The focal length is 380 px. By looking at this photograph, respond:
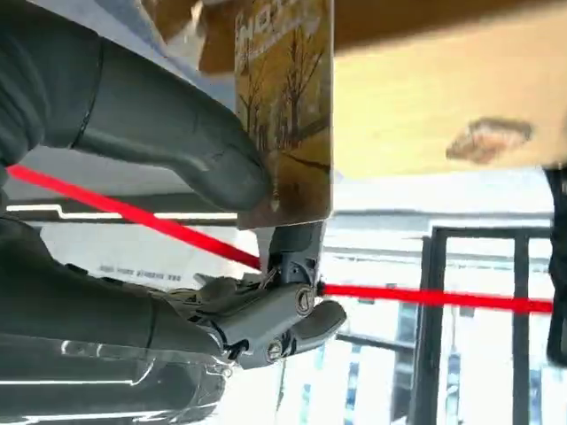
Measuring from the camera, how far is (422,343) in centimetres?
341.6

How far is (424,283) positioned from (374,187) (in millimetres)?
1193

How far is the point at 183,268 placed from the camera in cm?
386.4

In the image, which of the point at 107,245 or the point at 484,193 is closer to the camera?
the point at 484,193

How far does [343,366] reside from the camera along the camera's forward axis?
4.00 m

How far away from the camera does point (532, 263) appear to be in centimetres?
334.5

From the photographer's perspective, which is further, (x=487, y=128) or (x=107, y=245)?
(x=107, y=245)

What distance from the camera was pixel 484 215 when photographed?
3.31 meters

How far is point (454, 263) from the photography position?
12.000 ft

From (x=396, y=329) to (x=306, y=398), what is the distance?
124.0 centimetres

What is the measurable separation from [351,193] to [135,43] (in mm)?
2099

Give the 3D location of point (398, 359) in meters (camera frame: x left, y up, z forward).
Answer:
(-1.110, -1.433, 3.721)

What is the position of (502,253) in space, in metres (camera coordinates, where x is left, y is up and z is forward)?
(-1.941, -0.366, 3.422)

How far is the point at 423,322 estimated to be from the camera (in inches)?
136.62

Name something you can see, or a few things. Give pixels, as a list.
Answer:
- card (289, 106)

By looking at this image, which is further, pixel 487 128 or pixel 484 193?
pixel 484 193

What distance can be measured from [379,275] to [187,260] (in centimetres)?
201.0

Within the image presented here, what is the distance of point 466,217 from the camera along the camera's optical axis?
339.7 centimetres
